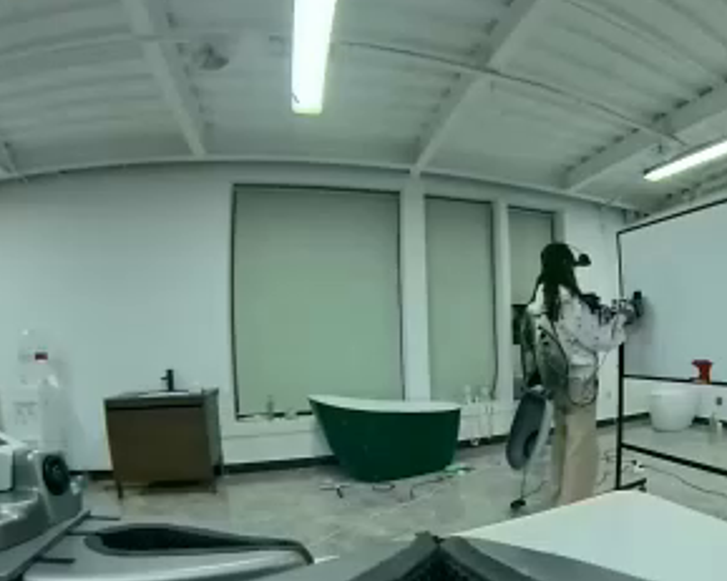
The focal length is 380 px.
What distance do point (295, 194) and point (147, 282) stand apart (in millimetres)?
1481

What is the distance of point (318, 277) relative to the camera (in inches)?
133.26

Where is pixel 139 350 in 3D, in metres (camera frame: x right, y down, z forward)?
(-1.928, 0.467, 3.092)

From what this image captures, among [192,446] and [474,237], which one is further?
[474,237]

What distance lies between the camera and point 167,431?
2.721 meters

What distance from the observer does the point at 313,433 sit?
3.221 meters

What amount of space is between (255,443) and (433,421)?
5.260 feet

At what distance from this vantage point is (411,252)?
3426mm

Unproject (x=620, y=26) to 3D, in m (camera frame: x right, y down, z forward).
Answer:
(1.319, -1.519, 1.615)

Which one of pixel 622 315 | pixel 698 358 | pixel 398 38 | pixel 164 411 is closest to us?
pixel 698 358

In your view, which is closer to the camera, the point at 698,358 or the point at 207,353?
the point at 698,358

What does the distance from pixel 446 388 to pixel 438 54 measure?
8.800ft

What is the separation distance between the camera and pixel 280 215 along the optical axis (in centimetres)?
339.9

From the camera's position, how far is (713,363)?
4.004 feet

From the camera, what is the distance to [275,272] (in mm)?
3347

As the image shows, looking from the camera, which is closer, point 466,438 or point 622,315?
point 622,315

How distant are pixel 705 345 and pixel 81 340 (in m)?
4.360

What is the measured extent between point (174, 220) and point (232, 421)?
5.887 ft

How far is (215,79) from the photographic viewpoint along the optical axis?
95.53 inches

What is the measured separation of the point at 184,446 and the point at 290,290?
1.533 m

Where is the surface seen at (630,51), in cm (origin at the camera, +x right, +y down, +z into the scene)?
(150.1, -149.8, 177.1)

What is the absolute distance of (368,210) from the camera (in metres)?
3.488

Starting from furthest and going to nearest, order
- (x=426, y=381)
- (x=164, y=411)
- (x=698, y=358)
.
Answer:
1. (x=426, y=381)
2. (x=164, y=411)
3. (x=698, y=358)
